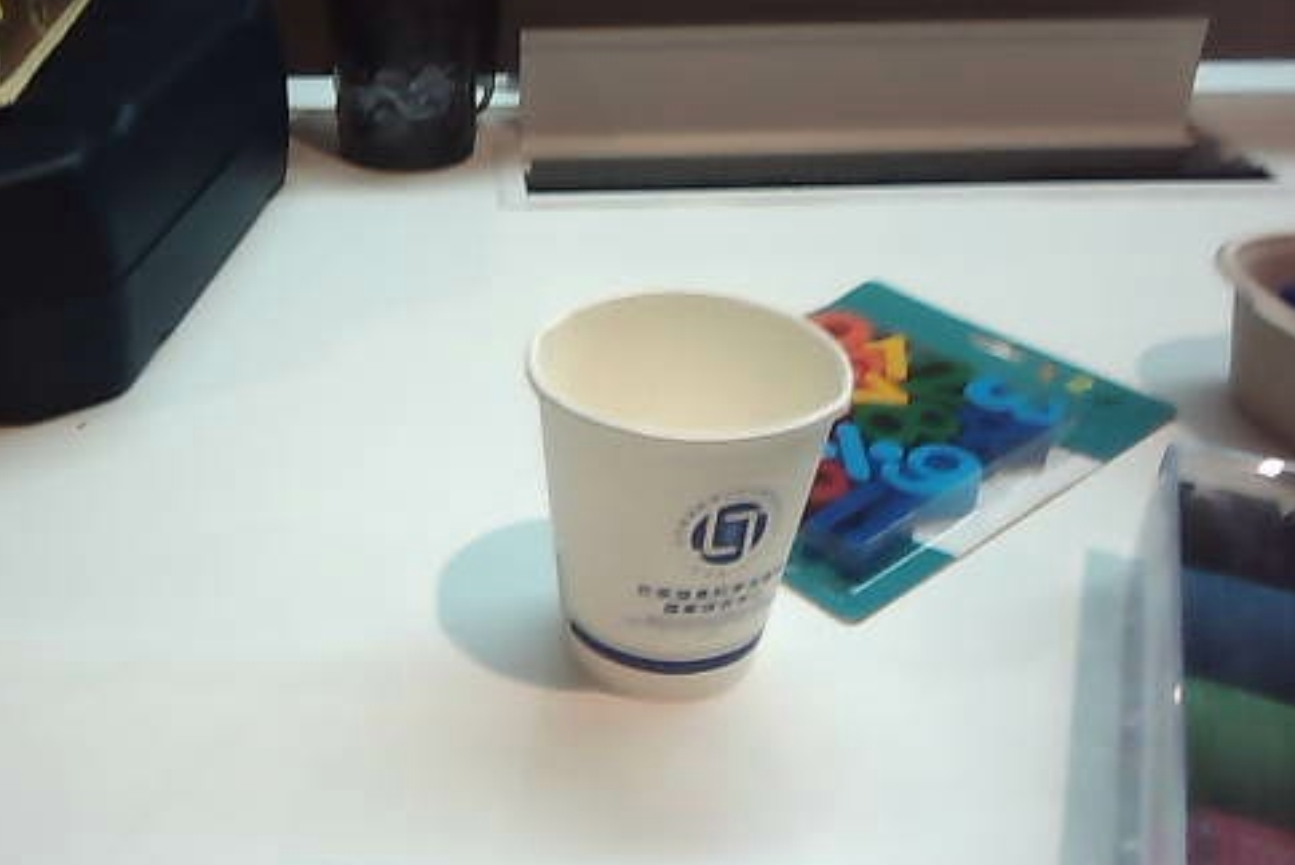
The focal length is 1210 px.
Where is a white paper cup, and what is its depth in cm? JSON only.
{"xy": [691, 408], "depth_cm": 32.3}
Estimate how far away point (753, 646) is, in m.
0.310
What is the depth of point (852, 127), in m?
0.672
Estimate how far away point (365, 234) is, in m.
0.564
